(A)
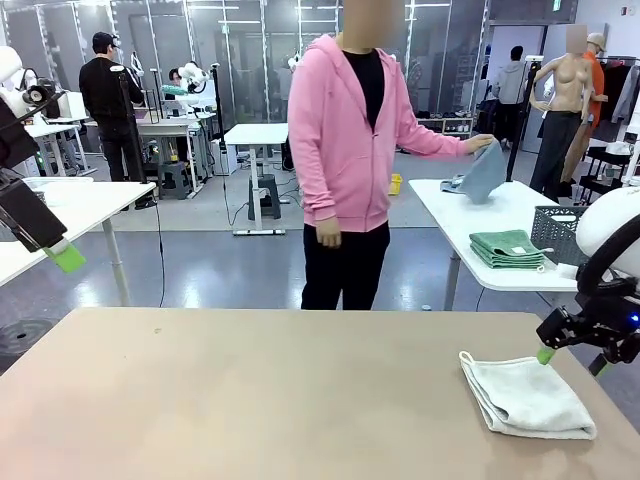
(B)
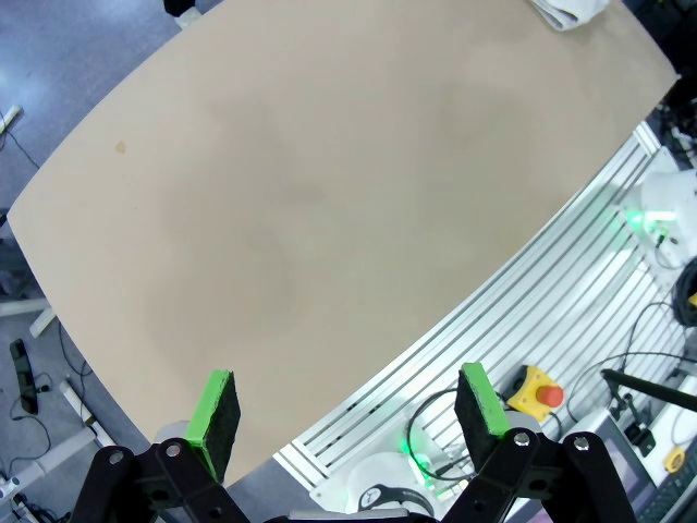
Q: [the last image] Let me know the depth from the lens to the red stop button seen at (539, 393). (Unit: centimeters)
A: I'd say 59.9 centimetres.
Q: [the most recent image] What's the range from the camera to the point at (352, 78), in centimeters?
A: Maybe 52.2 centimetres.
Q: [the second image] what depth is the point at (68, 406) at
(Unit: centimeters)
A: It's roughly 137.7 centimetres from the lens.
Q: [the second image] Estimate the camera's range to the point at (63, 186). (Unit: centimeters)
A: About 51.1 centimetres.
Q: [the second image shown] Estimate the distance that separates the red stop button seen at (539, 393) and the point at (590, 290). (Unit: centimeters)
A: It comes to 24.1 centimetres.
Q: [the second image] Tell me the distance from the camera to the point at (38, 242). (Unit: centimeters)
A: I'd estimate 51.0 centimetres.
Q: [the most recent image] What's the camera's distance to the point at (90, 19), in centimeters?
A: Close to 135.9 centimetres.
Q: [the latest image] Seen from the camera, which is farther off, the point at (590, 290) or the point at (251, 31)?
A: The point at (590, 290) is the more distant one.
